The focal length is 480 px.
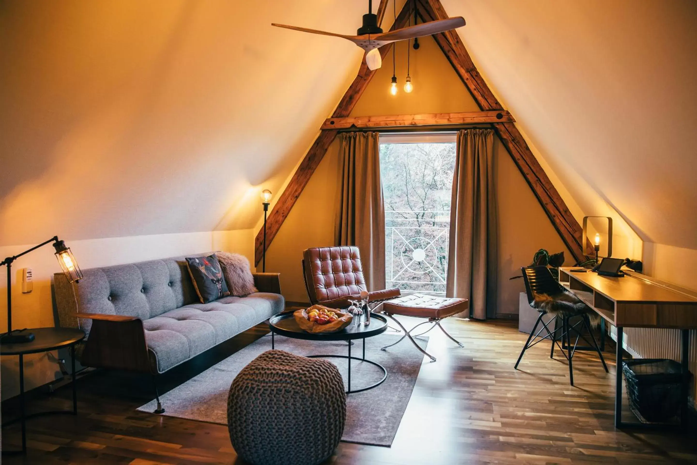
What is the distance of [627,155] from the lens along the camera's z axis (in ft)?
9.08

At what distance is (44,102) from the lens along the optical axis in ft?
7.59

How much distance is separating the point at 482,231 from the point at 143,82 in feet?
12.2

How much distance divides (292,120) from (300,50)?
96 cm

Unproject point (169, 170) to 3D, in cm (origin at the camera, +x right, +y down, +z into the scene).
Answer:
(-136, -47, 364)

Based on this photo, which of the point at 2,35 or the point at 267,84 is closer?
the point at 2,35

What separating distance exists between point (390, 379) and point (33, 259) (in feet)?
8.04

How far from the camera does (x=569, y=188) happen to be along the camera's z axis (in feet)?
15.5

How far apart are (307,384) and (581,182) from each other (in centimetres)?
310

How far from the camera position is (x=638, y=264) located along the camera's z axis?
12.2ft

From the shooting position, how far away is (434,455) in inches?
91.0

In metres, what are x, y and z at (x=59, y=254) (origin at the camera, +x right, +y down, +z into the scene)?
(-1.53, 0.12, 2.54)

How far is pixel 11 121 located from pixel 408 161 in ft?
13.8

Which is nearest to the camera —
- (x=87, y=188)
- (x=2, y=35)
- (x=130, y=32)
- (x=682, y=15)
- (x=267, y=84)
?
(x=682, y=15)

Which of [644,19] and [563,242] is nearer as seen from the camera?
[644,19]

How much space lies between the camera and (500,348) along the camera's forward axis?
4156mm

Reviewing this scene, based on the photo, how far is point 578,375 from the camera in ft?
11.4

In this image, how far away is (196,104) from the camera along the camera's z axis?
129 inches

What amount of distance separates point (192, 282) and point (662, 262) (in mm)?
3643

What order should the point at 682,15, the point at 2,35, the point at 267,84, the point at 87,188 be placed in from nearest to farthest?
the point at 682,15, the point at 2,35, the point at 87,188, the point at 267,84

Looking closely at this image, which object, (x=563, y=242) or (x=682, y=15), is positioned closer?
(x=682, y=15)

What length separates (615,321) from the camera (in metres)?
2.56

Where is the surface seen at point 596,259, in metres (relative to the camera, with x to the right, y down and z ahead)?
(2.15, 0.23, 4.15)
